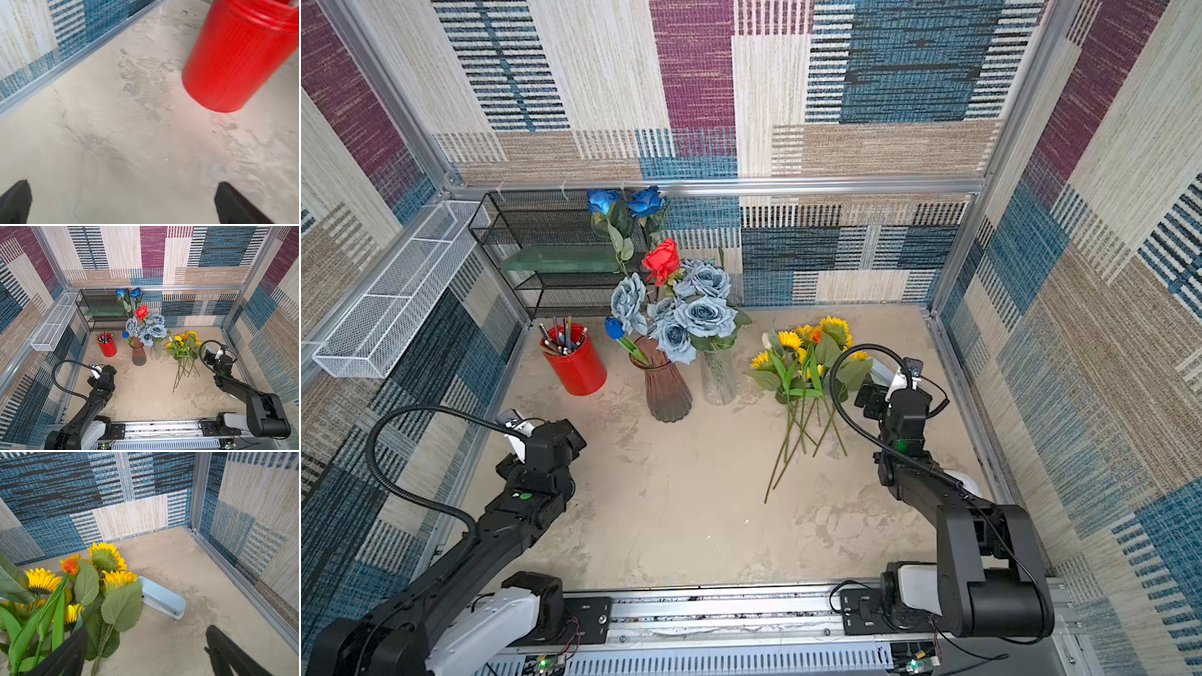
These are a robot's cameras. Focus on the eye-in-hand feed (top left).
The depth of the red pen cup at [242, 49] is 19.9cm.
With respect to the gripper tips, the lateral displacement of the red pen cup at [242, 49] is 12.2cm to the right.
